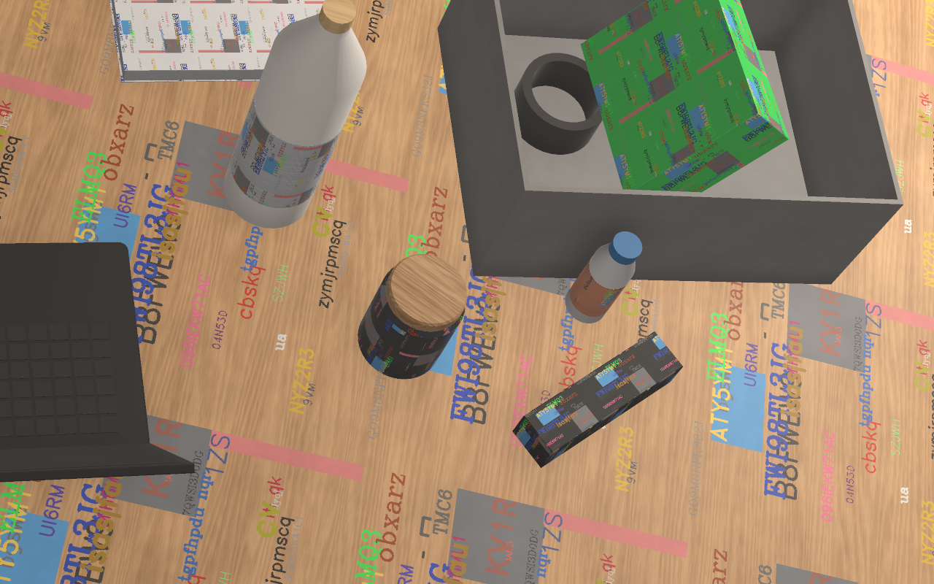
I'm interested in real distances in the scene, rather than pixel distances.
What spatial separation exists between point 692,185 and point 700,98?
0.287 feet

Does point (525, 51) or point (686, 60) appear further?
point (525, 51)

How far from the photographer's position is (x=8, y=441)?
190.6 cm

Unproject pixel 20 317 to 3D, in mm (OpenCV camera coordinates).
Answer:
(-411, 23, 1966)

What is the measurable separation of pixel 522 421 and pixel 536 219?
0.639 feet

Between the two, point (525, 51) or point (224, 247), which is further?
point (525, 51)

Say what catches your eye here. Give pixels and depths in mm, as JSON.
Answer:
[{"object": "jar", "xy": [412, 316], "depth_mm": 1966}]

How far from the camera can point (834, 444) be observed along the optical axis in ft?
7.122

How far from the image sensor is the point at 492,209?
6.859 ft

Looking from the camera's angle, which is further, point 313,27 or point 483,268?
point 483,268

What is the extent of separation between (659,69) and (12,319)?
0.689 meters

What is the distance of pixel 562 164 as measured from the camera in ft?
7.335

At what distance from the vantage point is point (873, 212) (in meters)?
2.131

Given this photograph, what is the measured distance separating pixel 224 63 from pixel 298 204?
0.183 metres

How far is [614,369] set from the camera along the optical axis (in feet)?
6.867

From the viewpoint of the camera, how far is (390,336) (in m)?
1.998

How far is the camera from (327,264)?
82.69 inches

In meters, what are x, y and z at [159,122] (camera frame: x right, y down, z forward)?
(-0.306, -0.169, 2.122)
